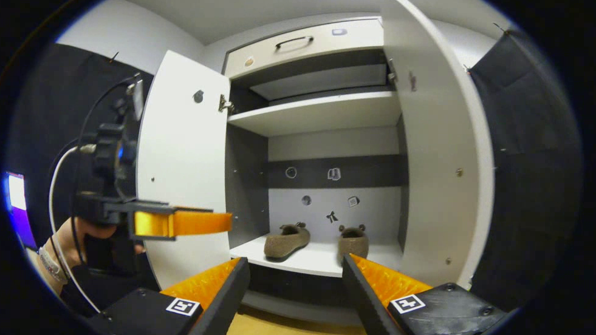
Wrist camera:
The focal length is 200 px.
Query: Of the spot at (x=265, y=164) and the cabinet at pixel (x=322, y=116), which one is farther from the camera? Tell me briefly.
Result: It would be the spot at (x=265, y=164).
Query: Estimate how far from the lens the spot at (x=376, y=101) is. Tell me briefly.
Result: It's about 42.9 cm away.
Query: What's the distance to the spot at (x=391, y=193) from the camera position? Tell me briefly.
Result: I'd estimate 59.0 cm.
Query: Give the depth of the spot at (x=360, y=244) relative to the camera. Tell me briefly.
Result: About 38.5 cm from the camera.
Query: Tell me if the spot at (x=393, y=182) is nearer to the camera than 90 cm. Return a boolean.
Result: True
